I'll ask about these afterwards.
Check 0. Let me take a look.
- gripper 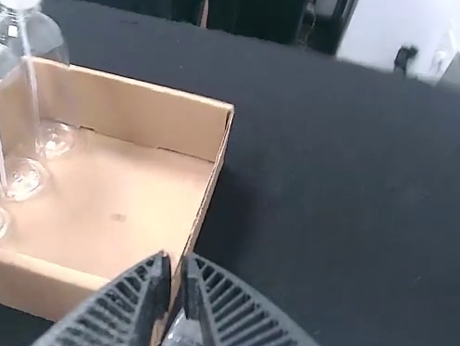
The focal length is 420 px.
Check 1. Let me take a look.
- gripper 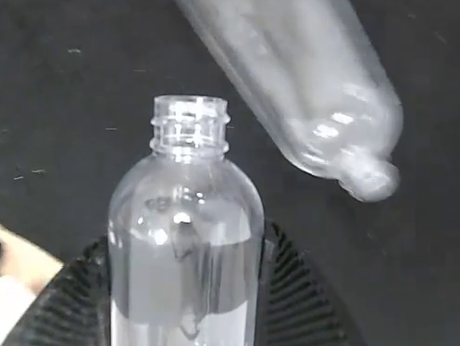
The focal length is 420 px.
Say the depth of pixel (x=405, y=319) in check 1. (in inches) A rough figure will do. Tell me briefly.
Looks like 9 inches.

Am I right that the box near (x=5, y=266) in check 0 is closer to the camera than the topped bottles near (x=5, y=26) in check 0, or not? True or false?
true

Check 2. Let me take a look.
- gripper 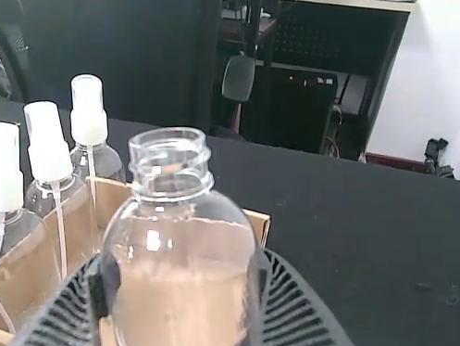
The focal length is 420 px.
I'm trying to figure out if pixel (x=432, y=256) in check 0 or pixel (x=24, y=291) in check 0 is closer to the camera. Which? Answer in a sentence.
Pixel (x=24, y=291) in check 0 is closest.

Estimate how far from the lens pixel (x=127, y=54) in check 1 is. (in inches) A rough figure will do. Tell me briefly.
Roughly 7 inches.

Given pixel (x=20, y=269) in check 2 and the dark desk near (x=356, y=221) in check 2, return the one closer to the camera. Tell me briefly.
Pixel (x=20, y=269) in check 2, by the look of it.

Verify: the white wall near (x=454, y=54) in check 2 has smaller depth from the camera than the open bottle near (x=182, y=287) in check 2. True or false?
false

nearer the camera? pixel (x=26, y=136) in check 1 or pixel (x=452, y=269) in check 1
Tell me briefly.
Pixel (x=26, y=136) in check 1, I think.

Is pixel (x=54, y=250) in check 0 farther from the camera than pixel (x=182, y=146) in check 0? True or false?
false

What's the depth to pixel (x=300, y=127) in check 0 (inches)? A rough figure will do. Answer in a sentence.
The camera is 14 inches from pixel (x=300, y=127) in check 0.

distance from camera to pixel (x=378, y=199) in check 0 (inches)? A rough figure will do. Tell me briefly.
12 inches from the camera.

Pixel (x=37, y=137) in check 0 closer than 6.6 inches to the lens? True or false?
false

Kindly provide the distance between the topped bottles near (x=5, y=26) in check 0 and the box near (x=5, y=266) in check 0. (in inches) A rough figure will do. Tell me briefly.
About 5 inches, straight-line.

